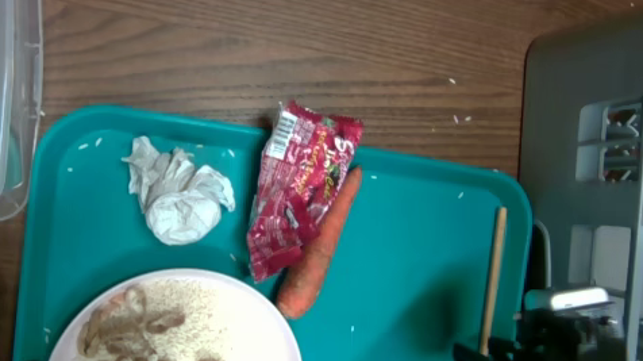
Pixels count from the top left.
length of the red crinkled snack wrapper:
12.8 cm.
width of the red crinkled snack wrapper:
5.7 cm.
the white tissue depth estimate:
29.8 cm.
